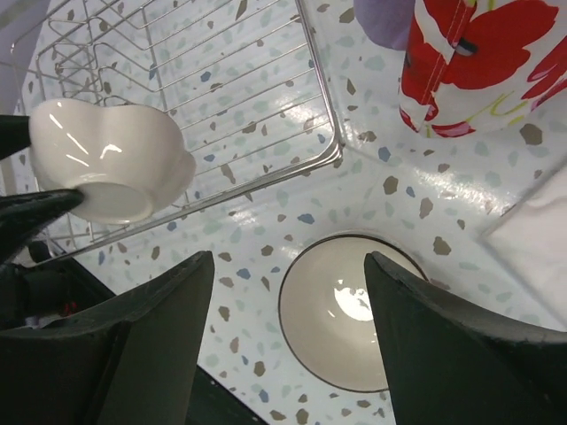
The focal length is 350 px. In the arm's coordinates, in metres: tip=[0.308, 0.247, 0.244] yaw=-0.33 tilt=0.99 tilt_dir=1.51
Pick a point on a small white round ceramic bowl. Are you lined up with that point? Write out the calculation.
Small white round ceramic bowl: at (119, 154)
Where the gripper would land, going straight down: (343, 252)
Gap right in the image ≈ -0.098 m
Gap up in the image ≈ 0.054 m
Image right, in the arm's axes = (cos(yaw), sin(yaw)) = (cos(-0.33), sin(-0.33)) = (0.946, -0.324)
Image up, in the arm's axes = (-sin(yaw), cos(yaw)) = (0.324, 0.946)
Move = gap right · image right + gap up · image up = -0.098 · (0.946, -0.324) + 0.054 · (0.324, 0.946) = (-0.075, 0.083) m
Target = tip + move = (0.308, 0.247) + (-0.075, 0.083) = (0.233, 0.330) m
Length of the move = √((-0.075)² + 0.083²) = 0.112 m
Lined up (within 0.02 m)? 0.112 ≥ 0.02, so no
